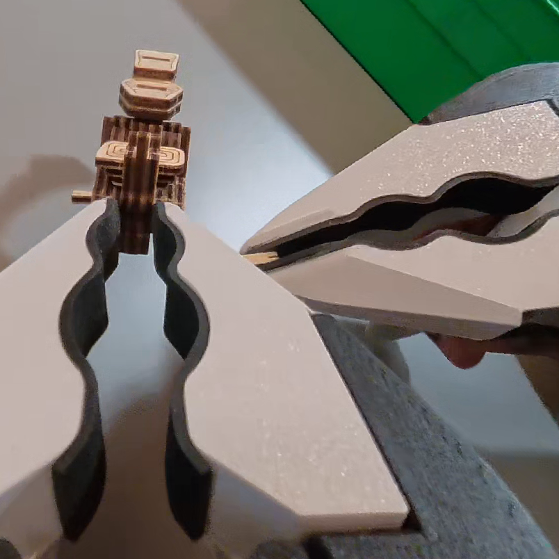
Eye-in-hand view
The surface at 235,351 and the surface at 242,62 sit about 27.3 centimeters from each other.
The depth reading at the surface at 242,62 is 32.3 centimeters.
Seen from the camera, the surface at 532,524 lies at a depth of 7.4 centimeters.
